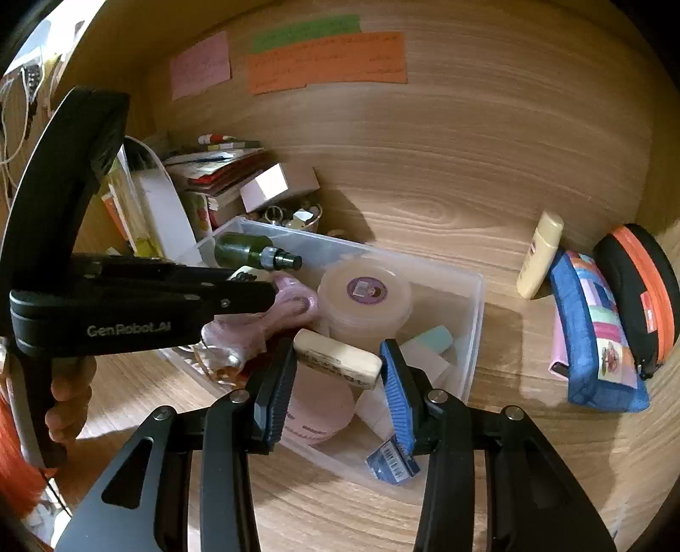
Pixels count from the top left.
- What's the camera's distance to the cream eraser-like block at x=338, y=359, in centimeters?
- 10.3 cm
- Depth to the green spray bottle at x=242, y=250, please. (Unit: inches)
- 9.4 in
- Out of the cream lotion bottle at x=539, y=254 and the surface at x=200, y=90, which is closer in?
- The cream lotion bottle at x=539, y=254
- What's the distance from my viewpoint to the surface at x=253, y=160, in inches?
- 11.8 in
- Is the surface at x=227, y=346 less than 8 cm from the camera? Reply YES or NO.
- NO
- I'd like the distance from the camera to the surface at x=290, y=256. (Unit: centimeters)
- 23.1 cm
